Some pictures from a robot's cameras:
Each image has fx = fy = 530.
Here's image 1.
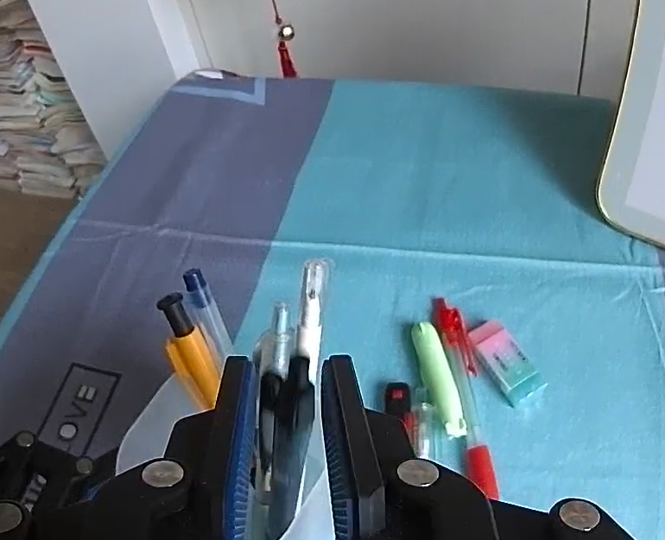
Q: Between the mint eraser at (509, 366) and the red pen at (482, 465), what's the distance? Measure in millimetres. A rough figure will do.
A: 54
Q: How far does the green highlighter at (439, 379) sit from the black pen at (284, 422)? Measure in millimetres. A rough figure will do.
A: 143
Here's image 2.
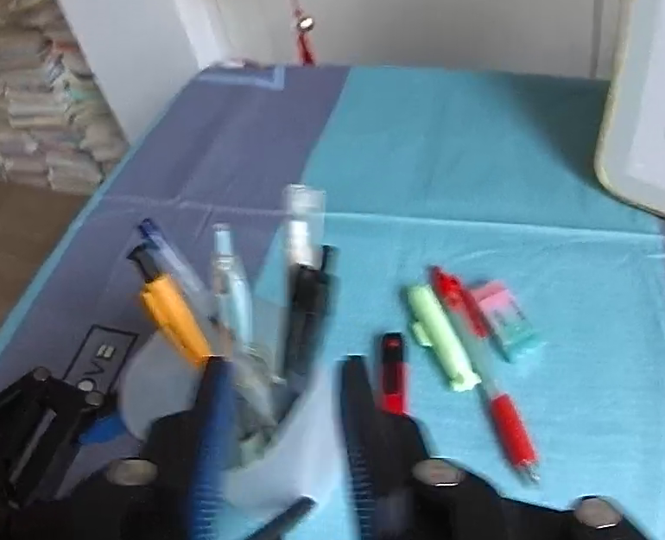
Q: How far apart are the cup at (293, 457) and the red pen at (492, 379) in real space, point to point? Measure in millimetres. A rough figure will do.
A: 122
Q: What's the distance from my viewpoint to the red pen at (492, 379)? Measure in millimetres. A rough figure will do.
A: 256
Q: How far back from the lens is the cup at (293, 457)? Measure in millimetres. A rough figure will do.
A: 179
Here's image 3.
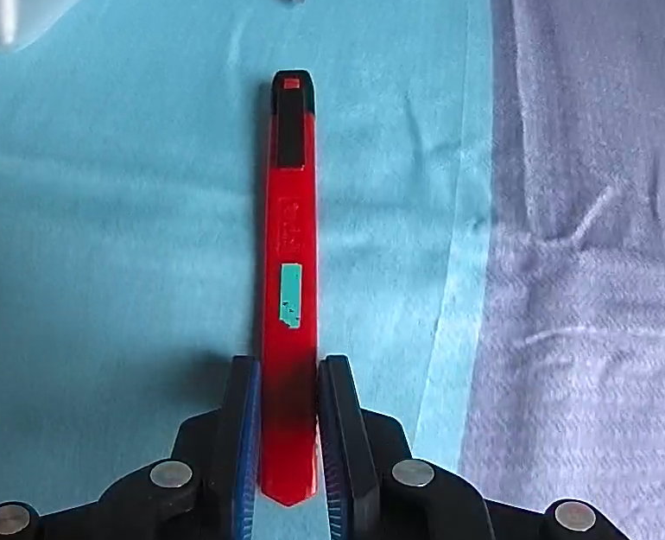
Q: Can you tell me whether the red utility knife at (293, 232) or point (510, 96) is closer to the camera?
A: red utility knife at (293, 232)
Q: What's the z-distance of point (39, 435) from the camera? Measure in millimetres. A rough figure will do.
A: 119
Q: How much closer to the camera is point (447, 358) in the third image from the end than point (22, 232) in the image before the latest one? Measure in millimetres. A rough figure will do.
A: 953
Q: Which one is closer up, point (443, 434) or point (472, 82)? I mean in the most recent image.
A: point (443, 434)
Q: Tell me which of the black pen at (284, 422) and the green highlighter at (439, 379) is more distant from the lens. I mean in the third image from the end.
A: green highlighter
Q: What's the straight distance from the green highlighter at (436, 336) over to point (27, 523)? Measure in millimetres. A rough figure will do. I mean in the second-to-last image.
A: 229
